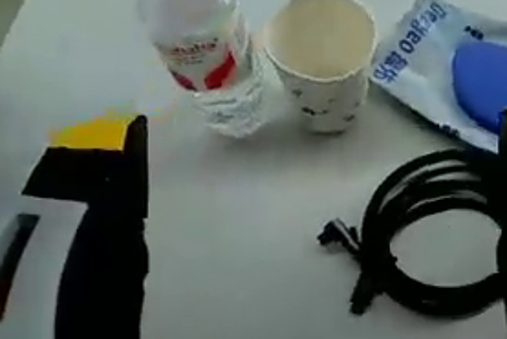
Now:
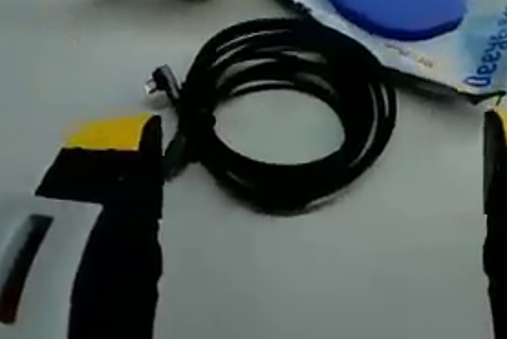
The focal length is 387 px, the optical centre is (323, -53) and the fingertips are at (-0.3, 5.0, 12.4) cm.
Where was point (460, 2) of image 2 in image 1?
out of view
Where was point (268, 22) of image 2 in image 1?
[427, 158]
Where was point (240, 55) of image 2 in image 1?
[410, 196]
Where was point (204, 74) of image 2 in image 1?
[377, 222]
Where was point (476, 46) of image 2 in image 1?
out of view
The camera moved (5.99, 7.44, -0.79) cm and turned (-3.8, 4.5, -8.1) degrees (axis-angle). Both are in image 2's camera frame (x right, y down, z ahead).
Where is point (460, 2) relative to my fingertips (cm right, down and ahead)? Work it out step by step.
Same point in image 1: out of view, so can't triangulate
Estimated depth ≈ 26.0 cm
Right of the camera ≈ 9.7 cm
Down from the camera ≈ 3.9 cm
From the fingertips = (right, down, depth) − fingertips = (9.7, 3.9, 26.0) − (-0.3, 5.0, 12.4) = (10.0, -1.1, 13.6) cm
Would the fingertips close on that exact spot? no
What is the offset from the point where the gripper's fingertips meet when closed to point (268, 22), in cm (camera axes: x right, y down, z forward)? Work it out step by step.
Same point in image 1: (427, 158)
Lens distortion: too large to triangulate
Estimated depth ≈ 22.0 cm
Right of the camera ≈ -3.2 cm
Down from the camera ≈ 4.4 cm
From the fingertips = (right, down, depth) − fingertips = (-3.2, 4.4, 22.0) − (-0.3, 5.0, 12.4) = (-2.9, -0.6, 9.6) cm
Would the fingertips close on that exact spot? no
